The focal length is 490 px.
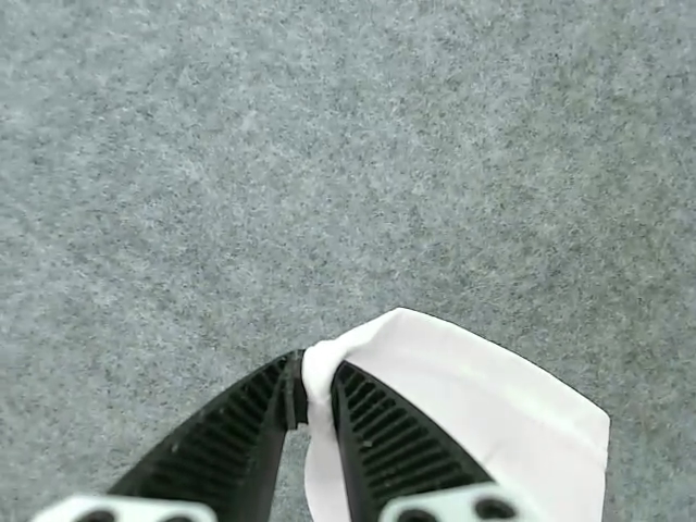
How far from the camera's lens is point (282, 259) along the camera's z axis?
199 mm

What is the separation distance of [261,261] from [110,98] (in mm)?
84

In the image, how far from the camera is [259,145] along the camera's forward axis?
0.638ft

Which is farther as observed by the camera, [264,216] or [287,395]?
[264,216]

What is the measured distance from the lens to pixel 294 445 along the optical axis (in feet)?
0.684

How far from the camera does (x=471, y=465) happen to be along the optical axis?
0.275ft

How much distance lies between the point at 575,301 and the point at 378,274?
83 millimetres

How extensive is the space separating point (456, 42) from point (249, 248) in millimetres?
114

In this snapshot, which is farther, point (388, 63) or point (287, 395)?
point (388, 63)

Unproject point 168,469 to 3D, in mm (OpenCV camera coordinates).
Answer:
(-28, 35, 82)

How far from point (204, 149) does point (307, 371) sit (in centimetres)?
10.9

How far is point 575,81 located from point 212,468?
0.194 meters

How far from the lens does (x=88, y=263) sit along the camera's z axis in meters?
0.197

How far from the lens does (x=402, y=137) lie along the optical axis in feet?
0.645

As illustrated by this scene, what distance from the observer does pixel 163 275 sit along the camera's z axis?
0.198 metres

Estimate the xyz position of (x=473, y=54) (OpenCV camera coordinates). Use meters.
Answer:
(0.054, -0.079, 0.195)

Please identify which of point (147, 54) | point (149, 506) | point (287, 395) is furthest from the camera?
point (147, 54)

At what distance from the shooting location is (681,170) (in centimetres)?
20.3

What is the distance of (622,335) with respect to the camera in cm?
20.9

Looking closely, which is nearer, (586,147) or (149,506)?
(149,506)

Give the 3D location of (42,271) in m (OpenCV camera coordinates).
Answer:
(-0.116, 0.006, 0.196)

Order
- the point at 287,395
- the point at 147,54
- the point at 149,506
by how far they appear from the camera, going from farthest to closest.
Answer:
the point at 147,54 > the point at 287,395 > the point at 149,506

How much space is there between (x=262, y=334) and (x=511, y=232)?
0.110 meters
